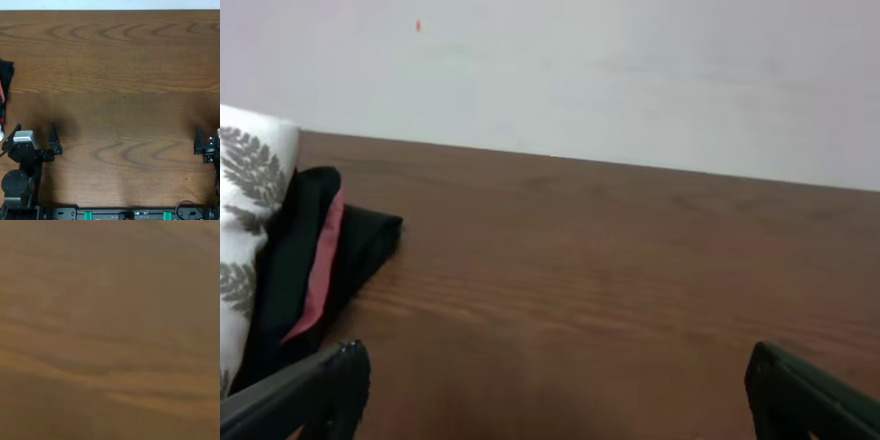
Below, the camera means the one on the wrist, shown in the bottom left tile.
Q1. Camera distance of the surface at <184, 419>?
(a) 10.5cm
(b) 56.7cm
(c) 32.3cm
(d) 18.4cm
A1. c

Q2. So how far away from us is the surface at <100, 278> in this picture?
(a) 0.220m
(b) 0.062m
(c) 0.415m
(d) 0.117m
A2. c

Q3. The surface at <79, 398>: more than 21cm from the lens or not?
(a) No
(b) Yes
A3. b

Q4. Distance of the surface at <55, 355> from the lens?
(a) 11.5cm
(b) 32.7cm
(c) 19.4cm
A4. b

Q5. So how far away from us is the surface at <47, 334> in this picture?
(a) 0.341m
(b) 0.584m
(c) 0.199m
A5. a

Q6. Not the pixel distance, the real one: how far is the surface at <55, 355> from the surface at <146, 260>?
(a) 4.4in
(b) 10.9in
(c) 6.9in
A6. c

